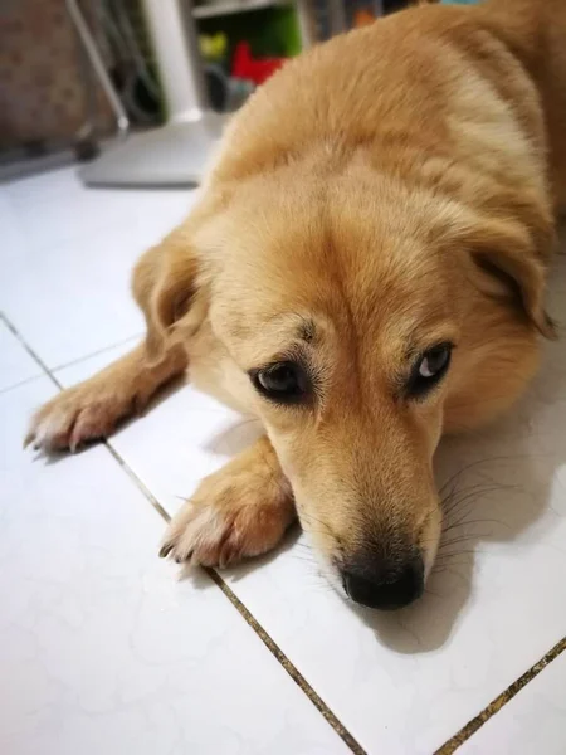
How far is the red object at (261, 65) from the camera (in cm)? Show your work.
Edges: (235, 46), (281, 66)
True span ≈ 7.9 cm
Span in the image = √((281 - 235)² + (66 - 46)²) = 50 px
Focal length ≈ 650 px
Depth = focal length × true span / span in the image = 650 × 7.9 / 50 = 102.7 cm
